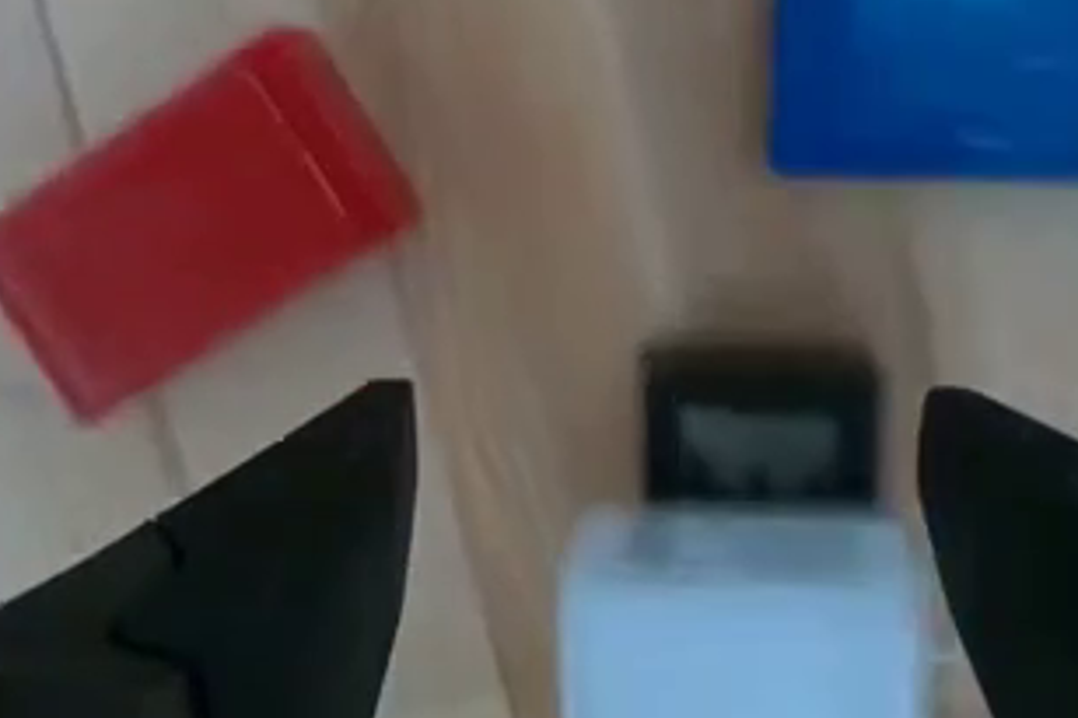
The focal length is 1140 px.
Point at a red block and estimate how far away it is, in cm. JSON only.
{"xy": [239, 194], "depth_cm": 16.3}
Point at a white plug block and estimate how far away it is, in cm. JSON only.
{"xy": [747, 614], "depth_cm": 13.9}
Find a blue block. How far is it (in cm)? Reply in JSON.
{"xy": [1002, 43], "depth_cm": 14.6}
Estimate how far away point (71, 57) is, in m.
0.181
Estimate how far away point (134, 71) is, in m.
0.180
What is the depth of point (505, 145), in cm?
17.4
